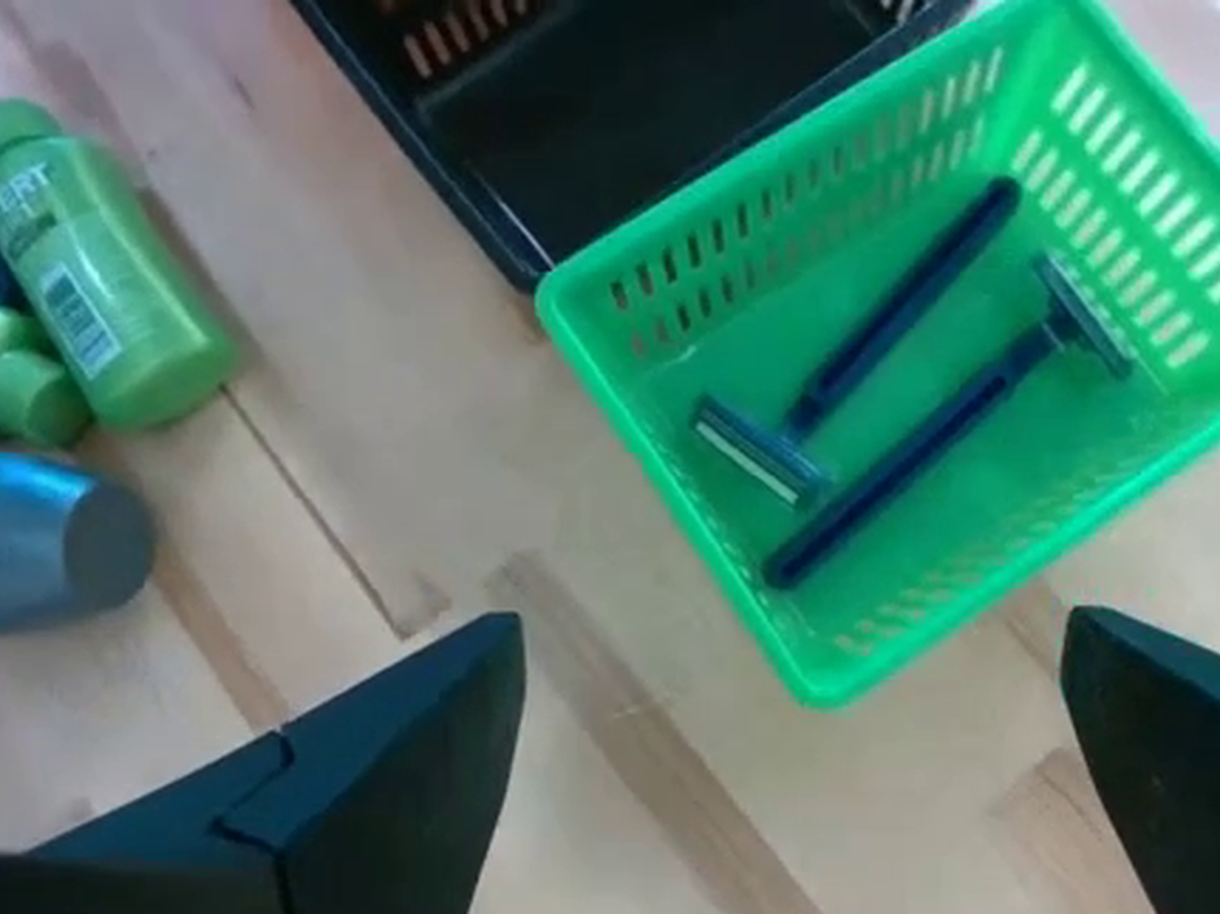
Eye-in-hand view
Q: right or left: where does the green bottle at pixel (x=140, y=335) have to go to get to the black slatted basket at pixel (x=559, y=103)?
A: right
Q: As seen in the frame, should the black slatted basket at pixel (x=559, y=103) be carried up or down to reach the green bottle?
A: down
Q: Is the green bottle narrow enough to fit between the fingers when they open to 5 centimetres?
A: Yep.
